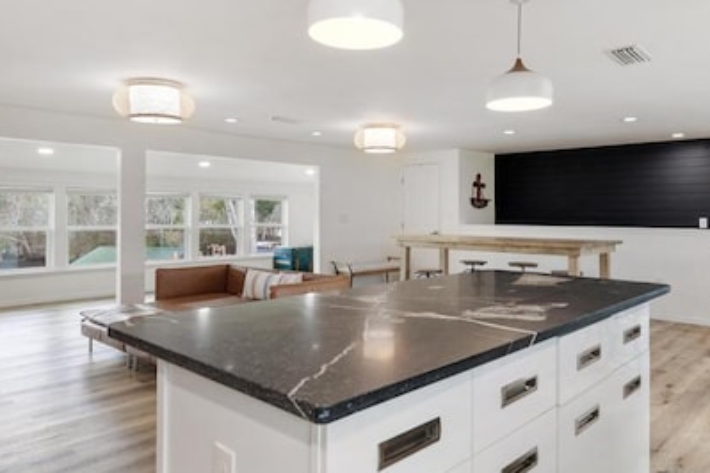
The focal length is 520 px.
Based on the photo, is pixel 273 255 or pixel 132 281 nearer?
pixel 132 281

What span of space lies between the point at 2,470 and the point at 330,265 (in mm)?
5431

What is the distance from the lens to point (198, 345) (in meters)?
1.36

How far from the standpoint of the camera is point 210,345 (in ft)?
4.47

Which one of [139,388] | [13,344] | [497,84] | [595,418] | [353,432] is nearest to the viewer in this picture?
[353,432]

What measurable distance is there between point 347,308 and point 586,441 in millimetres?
960

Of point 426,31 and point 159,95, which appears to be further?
point 159,95

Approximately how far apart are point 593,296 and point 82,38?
3.11m

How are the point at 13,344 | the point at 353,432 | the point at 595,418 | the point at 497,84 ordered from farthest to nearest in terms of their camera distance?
the point at 13,344 → the point at 497,84 → the point at 595,418 → the point at 353,432

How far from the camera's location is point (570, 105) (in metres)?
4.82

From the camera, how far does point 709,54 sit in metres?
3.22

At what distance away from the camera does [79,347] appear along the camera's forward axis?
17.4 ft

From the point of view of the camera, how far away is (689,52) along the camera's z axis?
3.19m

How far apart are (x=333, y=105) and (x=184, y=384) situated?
13.0ft

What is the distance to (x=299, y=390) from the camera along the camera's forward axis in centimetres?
101

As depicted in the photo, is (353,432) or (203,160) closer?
(353,432)

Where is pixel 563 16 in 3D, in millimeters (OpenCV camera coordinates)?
(1084, -1138, 2658)

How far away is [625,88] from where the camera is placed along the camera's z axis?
412 centimetres

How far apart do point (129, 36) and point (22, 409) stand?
2.50 metres

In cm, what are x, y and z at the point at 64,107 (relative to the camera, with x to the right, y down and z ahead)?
(-281, -126, 526)

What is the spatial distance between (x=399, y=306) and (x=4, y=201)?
26.4 feet

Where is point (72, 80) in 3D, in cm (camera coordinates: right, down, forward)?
(-218, -121, 417)

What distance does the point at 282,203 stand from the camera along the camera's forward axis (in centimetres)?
1088
